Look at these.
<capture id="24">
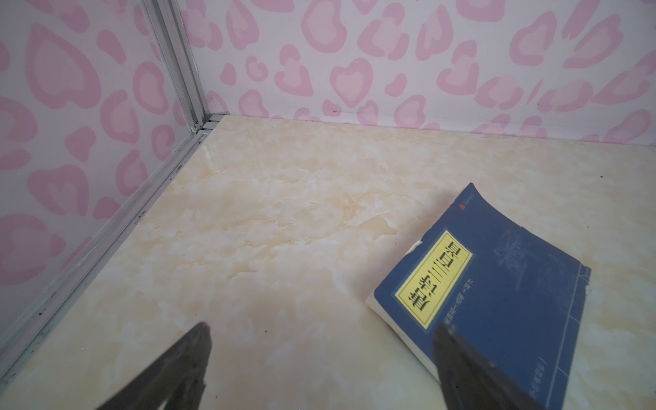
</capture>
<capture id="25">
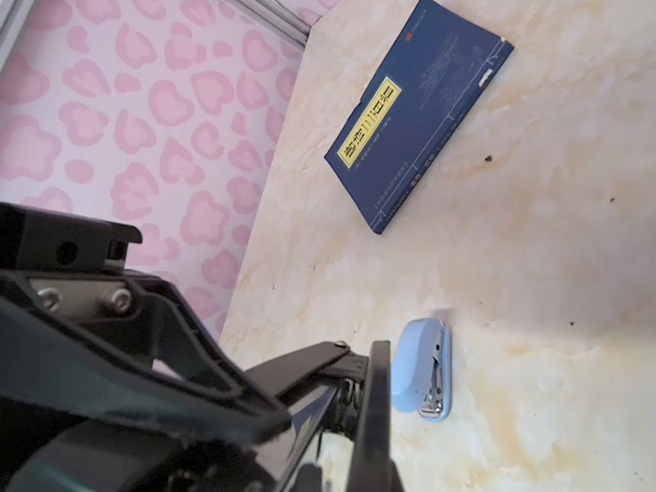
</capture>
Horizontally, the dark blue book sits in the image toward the right.
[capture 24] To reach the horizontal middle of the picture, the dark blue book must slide left.
